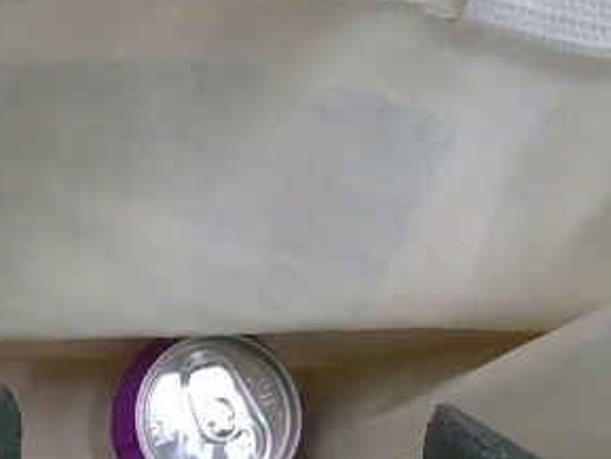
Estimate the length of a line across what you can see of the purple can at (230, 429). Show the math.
Actual size: about 6.2 cm
Endpoints: (110, 416), (299, 437)
Size in pixels = sqrt((299 - 110)^2 + (437 - 416)^2) = 190 px
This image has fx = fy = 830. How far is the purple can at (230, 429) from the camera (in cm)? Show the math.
Depth = focal length * actual size / size in pixels = 830 * 6.2 / 190 = 27.1 cm
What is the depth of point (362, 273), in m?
0.224
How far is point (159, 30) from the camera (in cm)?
16.5
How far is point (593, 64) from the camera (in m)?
0.168
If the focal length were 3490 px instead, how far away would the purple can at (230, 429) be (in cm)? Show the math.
Depth = focal length * actual size / size in pixels = 3490 * 6.2 / 190 = 113.9 cm
